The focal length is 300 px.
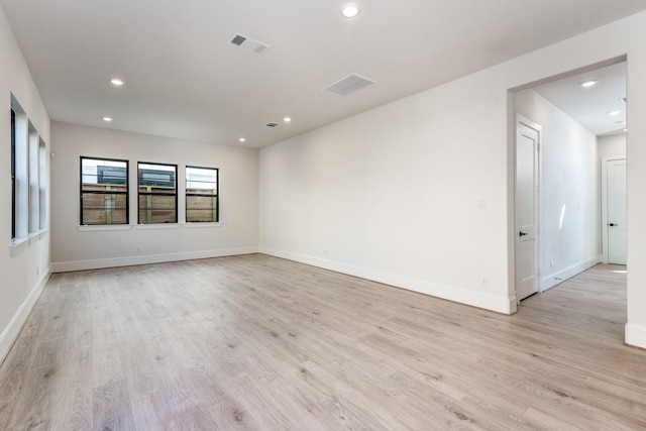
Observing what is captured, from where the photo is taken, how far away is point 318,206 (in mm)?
6301

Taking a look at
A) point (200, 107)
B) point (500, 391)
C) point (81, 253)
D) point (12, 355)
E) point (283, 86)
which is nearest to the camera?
point (500, 391)

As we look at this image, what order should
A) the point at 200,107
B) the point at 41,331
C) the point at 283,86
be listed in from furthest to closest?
the point at 200,107 > the point at 283,86 > the point at 41,331

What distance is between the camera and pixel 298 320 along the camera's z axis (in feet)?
10.7

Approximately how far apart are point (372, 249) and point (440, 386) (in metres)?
3.08

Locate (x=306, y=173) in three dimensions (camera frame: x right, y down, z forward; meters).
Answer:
(-0.37, -0.94, 6.61)

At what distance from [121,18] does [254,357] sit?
3.15 meters

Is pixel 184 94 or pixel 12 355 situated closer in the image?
pixel 12 355

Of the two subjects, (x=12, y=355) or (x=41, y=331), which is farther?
(x=41, y=331)

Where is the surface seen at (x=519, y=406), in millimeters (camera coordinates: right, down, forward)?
(1197, 1163, 1813)

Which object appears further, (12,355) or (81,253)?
(81,253)

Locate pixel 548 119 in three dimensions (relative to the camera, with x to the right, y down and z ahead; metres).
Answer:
(3.48, -1.48, 4.59)

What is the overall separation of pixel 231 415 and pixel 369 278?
3600 mm

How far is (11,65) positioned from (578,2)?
4.98 metres

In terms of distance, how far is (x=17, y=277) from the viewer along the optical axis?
3041 millimetres

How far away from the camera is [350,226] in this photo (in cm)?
550

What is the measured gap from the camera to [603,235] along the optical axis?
21.5ft

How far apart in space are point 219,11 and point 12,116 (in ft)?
8.91

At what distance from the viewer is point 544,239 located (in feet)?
14.7

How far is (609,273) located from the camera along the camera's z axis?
5.53 meters

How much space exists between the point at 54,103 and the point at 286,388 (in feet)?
18.5

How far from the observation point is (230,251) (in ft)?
26.1

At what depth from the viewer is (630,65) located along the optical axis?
2.63 meters
